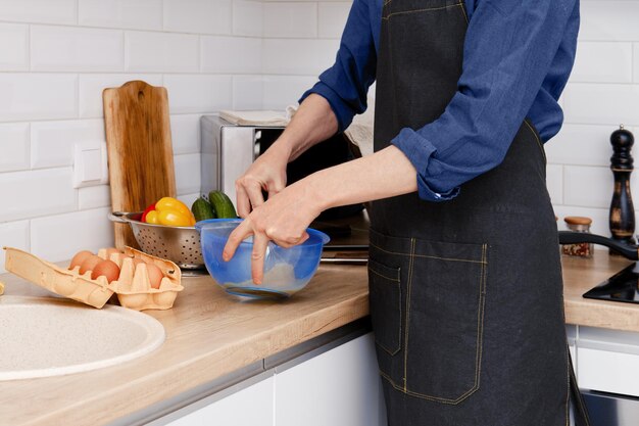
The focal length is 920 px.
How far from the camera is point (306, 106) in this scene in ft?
5.38

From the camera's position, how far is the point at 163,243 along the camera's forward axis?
1628 mm

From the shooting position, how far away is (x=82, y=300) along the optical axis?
1331mm

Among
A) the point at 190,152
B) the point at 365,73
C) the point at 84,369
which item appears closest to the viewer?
the point at 84,369

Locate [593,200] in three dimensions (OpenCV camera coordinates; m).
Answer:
(0.61, -0.03, 2.04)

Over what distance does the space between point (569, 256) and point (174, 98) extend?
3.00 ft

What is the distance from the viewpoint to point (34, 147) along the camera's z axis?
1.67 meters

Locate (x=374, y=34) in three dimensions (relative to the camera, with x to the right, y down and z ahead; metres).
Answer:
(0.09, -0.30, 1.52)

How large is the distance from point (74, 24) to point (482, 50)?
87 centimetres

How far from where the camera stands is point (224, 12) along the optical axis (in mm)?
2164

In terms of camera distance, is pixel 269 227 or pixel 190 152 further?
pixel 190 152

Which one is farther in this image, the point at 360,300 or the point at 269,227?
the point at 360,300

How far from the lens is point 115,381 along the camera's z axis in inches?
41.1

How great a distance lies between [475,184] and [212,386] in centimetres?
47

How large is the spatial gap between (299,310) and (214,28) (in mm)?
953

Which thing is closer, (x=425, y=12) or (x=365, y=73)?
(x=425, y=12)

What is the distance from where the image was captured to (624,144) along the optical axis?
6.38 feet

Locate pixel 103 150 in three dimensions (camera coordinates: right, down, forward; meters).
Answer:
(-0.43, -0.12, 1.82)

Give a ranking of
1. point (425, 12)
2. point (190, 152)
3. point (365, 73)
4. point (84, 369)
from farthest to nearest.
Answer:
1. point (190, 152)
2. point (365, 73)
3. point (425, 12)
4. point (84, 369)

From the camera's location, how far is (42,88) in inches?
66.1

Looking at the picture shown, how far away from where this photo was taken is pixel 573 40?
1326mm

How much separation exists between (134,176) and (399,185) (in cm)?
79

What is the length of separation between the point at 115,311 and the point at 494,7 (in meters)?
0.68
